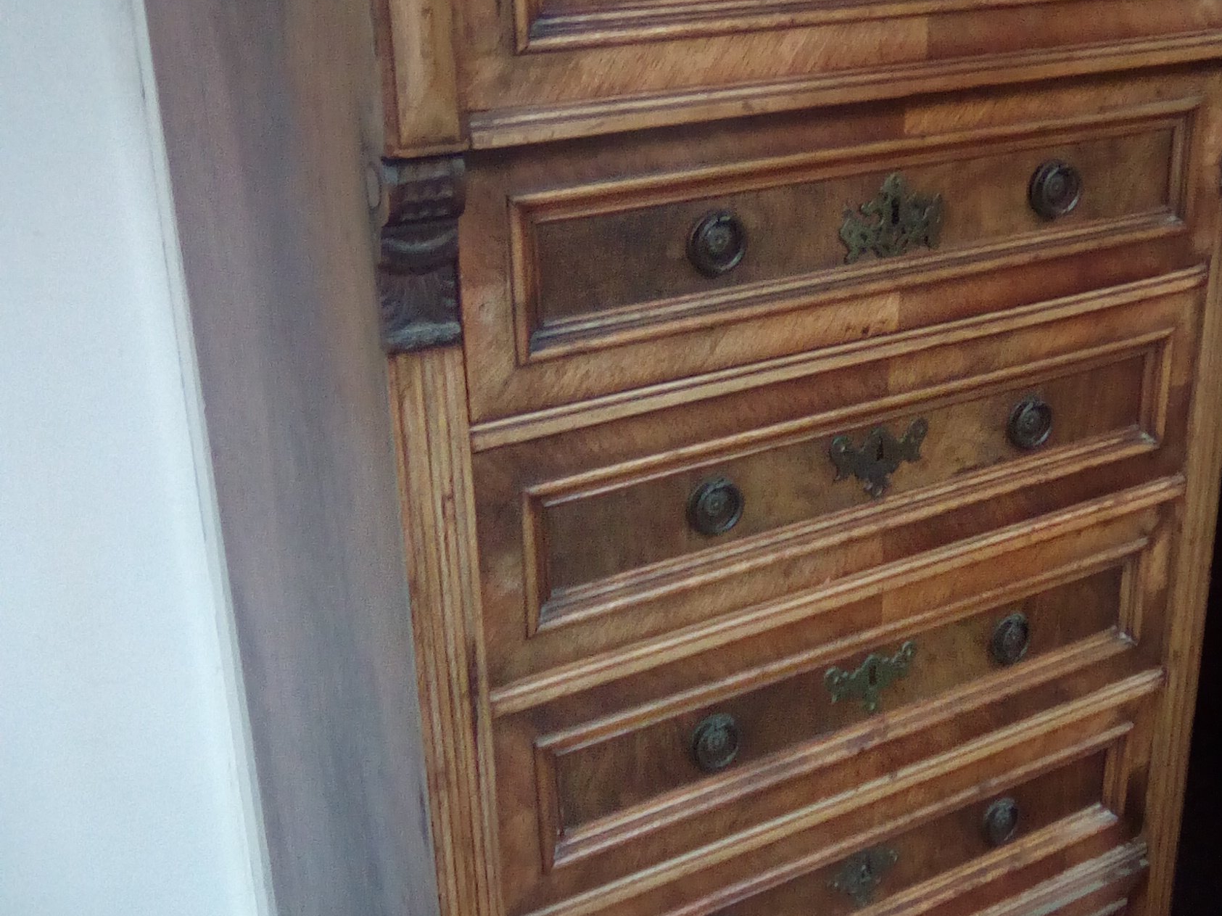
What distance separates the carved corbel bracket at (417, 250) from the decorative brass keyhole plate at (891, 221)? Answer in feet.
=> 1.4 ft
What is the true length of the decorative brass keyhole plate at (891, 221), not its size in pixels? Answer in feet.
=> 0.3 ft
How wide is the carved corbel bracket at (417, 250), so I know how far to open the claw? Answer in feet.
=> 0.2 ft
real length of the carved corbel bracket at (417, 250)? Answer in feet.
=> 0.5 ft
